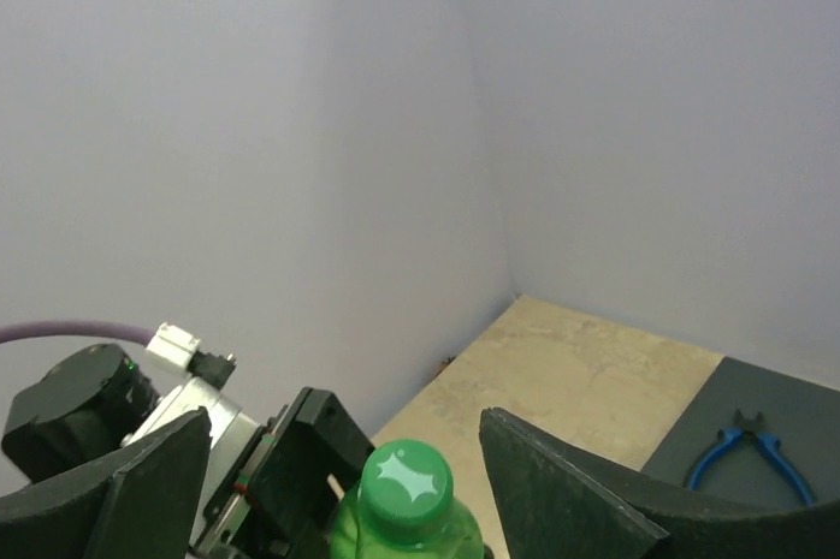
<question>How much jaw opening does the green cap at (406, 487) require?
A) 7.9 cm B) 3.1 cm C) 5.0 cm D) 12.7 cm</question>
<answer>B</answer>
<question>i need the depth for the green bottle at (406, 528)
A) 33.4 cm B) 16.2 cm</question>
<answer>B</answer>
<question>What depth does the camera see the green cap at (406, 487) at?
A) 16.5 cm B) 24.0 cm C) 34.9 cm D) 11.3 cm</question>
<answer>A</answer>
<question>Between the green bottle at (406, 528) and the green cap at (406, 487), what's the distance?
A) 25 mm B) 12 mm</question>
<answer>B</answer>
